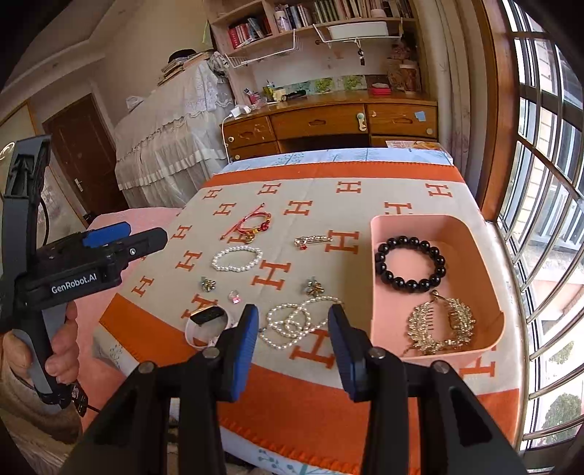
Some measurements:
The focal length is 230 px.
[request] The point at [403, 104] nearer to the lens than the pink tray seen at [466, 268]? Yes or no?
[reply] no
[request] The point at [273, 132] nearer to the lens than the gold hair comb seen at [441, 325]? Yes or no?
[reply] no
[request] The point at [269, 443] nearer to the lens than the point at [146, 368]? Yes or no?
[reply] no
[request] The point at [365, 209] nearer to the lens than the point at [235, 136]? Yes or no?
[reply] yes
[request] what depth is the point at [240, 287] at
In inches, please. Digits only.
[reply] 11.7
